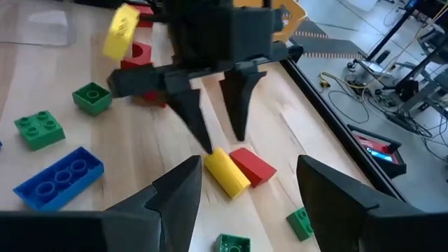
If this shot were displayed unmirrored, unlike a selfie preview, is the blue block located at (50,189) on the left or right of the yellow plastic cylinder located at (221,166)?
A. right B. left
B
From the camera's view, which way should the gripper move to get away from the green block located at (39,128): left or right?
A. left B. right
B
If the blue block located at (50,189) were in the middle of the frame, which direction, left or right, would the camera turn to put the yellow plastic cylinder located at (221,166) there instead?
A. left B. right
B
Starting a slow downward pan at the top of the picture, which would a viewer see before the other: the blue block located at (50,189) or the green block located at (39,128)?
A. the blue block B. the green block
B
